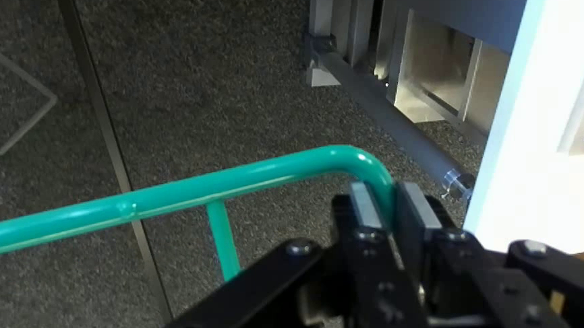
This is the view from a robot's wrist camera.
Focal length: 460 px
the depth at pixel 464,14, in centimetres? 60.7 centimeters.
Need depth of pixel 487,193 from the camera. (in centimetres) 52.7 centimeters.
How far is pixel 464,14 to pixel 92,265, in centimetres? 119.1 centimeters.
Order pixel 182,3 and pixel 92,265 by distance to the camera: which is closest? Pixel 182,3.
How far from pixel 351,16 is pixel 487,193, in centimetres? 68.4 centimeters.
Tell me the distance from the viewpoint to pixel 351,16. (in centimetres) 108.7 centimeters.
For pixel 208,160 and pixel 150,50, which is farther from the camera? Pixel 208,160.
